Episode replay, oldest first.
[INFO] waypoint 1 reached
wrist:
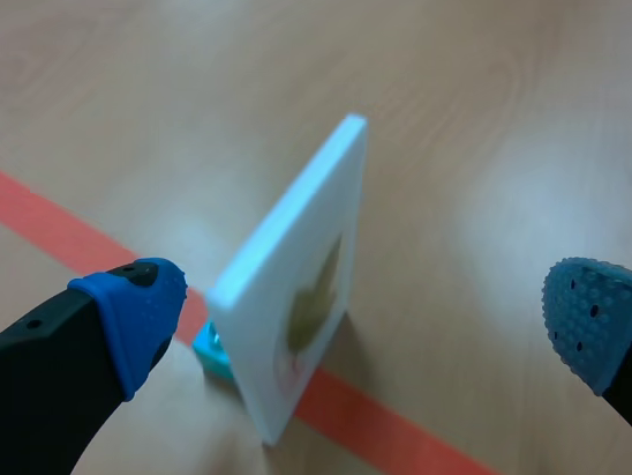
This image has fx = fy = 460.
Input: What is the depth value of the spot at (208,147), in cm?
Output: 22.5
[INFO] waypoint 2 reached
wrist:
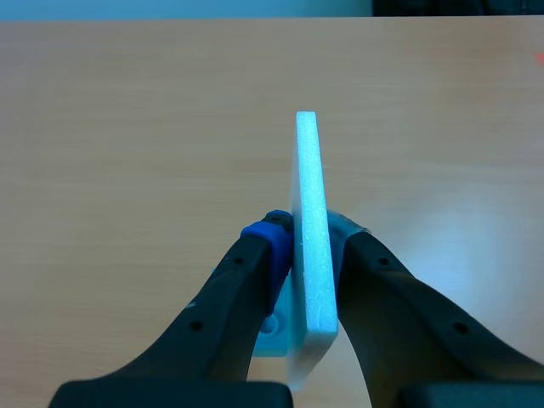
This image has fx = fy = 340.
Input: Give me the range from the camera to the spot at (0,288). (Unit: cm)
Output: 21.1
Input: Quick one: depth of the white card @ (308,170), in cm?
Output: 10.6
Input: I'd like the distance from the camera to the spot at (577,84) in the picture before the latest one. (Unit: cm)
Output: 27.7
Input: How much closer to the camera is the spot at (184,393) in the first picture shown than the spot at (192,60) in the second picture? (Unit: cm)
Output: 19.8
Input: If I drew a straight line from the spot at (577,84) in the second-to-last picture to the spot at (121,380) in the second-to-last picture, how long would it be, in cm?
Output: 30.0
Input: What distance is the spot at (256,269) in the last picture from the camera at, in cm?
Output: 9.1
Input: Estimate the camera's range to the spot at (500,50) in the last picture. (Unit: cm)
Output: 35.3
